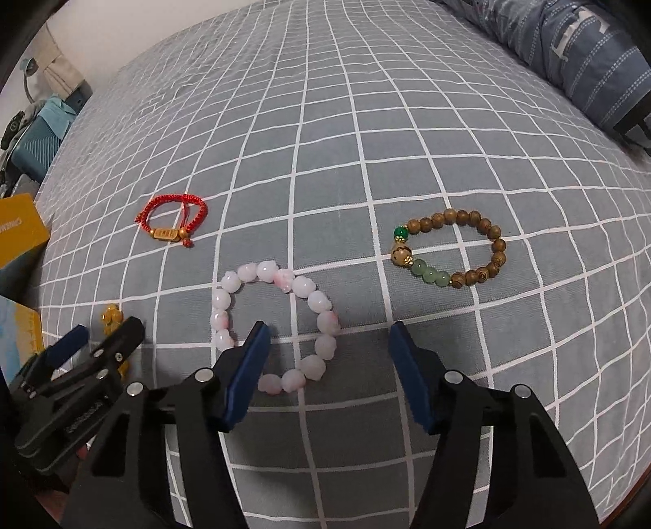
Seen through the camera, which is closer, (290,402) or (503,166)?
(290,402)

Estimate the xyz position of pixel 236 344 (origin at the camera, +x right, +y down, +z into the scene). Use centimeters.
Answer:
(-5.3, 4.4, 12.6)

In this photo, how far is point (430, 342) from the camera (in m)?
0.115

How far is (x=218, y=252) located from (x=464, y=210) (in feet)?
0.506

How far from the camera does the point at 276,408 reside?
11.1 cm

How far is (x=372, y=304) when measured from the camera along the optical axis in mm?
126

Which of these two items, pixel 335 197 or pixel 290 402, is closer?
pixel 290 402

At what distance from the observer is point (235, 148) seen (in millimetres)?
195

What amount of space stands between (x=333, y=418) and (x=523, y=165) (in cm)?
22.6

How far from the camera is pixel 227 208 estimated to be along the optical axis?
0.164 meters

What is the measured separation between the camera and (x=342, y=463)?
0.097 m

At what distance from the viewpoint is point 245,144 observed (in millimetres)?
196

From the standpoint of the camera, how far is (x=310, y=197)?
0.518 feet

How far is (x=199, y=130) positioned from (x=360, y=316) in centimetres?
26.5

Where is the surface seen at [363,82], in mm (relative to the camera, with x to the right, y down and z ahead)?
(35, -204, 226)

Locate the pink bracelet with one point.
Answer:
(276, 325)

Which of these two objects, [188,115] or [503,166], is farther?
[188,115]

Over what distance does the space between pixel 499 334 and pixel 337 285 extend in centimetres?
9.5
